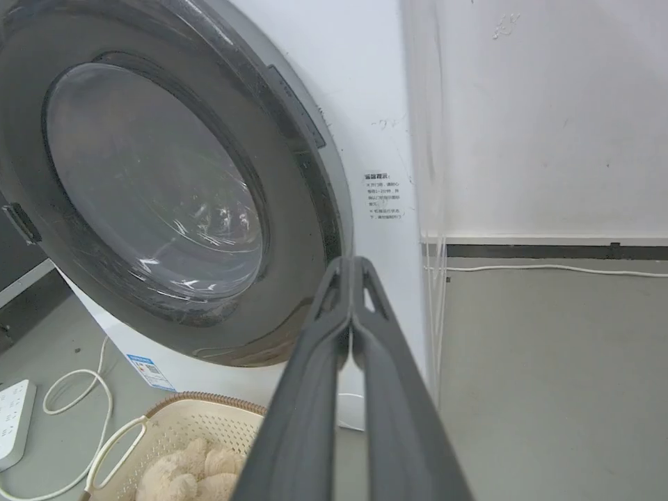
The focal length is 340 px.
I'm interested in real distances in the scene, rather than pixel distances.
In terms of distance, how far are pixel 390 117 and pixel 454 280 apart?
0.71 m

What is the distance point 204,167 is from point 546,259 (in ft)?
2.78

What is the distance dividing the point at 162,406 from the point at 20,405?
533 millimetres

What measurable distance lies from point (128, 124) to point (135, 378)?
2.205ft

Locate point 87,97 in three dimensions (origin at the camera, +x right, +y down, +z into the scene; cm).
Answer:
(-26.1, -16.2, 35.9)

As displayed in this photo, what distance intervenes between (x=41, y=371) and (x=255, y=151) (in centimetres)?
106.4

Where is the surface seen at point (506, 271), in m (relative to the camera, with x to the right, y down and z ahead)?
(0.447, 0.053, 0.873)

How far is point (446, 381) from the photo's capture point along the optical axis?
656 mm

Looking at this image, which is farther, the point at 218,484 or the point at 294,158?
the point at 218,484

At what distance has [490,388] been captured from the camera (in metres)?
0.63

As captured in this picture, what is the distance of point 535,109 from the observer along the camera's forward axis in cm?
68.2

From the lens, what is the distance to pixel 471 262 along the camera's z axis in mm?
927

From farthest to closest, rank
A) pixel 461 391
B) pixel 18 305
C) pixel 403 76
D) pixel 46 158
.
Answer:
pixel 18 305, pixel 461 391, pixel 46 158, pixel 403 76

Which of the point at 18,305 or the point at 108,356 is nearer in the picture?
the point at 108,356

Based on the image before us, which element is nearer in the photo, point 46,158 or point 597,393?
point 46,158

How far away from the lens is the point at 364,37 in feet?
0.78

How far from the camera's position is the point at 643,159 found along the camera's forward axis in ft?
2.19

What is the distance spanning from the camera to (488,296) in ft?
2.67

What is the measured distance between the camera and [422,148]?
0.31 m

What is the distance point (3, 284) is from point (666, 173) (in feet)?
5.64

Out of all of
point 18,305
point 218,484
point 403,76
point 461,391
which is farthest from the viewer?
point 18,305

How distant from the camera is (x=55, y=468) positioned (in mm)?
668

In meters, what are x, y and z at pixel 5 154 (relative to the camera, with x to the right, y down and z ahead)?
(-0.404, -0.117, 0.412)
